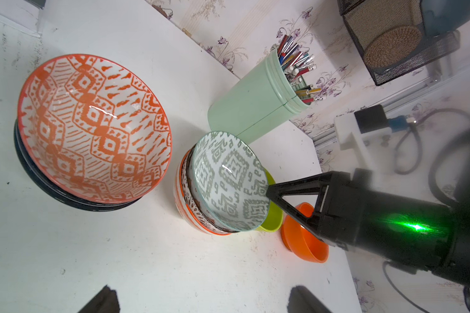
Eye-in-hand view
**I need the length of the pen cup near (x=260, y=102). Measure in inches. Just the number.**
6.0

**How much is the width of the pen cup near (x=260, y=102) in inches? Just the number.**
3.7

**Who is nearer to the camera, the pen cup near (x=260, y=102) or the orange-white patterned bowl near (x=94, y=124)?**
orange-white patterned bowl

